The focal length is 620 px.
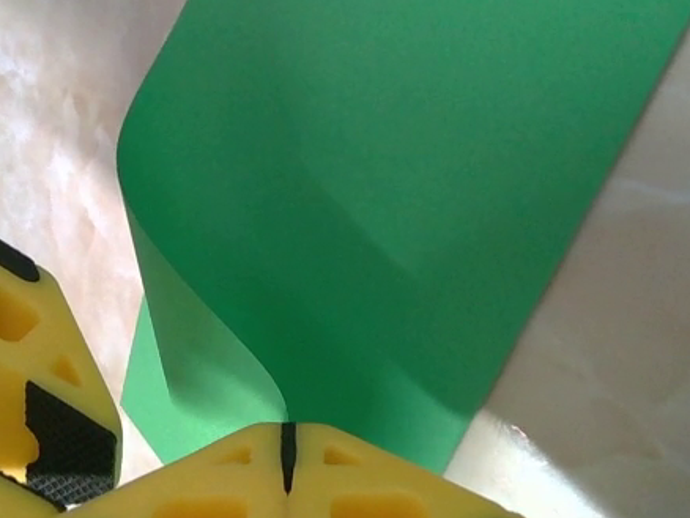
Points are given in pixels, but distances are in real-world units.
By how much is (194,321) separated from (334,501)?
0.093m

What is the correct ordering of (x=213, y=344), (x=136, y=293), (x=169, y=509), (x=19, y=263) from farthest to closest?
(x=136, y=293) > (x=213, y=344) > (x=19, y=263) > (x=169, y=509)

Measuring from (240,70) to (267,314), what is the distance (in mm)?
54

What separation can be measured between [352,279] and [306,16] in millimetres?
51

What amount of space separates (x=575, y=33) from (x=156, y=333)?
129 millimetres

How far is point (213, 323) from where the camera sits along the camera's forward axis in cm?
15.2

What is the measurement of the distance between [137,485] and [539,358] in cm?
6.1

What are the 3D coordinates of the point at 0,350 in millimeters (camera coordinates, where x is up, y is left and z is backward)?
(-14, 54, -93)

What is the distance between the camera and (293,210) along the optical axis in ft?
0.418

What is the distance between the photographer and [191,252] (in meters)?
0.153

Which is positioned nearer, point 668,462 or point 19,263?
point 668,462

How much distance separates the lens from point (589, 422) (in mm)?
95

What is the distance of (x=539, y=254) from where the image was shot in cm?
9.5

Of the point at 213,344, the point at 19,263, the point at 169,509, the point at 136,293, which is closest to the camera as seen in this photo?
the point at 169,509

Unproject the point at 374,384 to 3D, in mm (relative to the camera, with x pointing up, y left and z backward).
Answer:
(-24, -5, -120)

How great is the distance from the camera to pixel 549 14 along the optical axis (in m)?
0.088

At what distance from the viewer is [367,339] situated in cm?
12.0

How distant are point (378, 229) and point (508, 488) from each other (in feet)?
0.158

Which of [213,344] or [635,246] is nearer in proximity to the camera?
[635,246]

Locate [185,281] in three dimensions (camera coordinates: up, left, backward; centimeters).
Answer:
(-0.6, 4.1, -15.7)

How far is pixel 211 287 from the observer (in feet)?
0.492

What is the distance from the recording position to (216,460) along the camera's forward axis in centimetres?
7.9

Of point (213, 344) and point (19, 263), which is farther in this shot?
point (213, 344)
